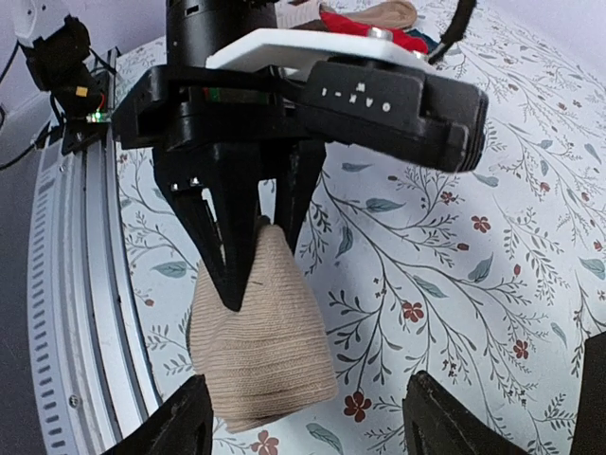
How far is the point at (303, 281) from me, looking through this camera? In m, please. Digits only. 0.141
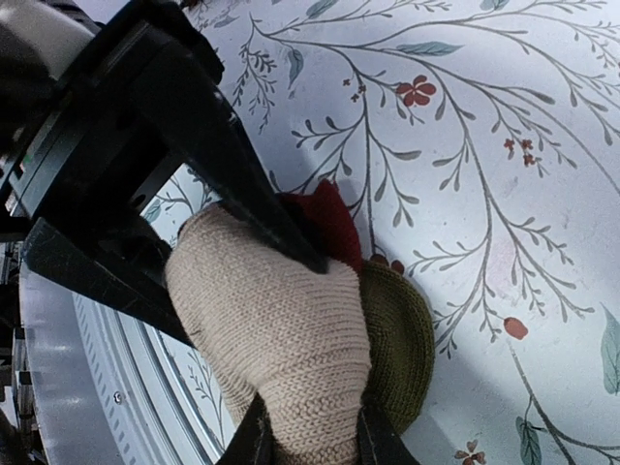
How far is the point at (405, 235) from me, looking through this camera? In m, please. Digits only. 0.110
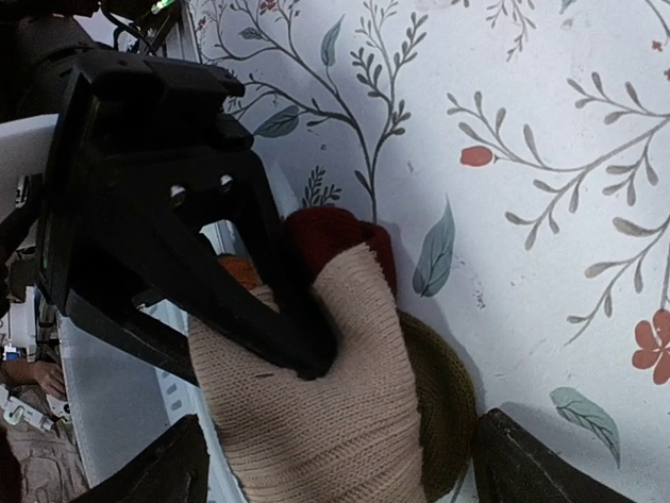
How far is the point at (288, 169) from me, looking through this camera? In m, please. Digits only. 0.155
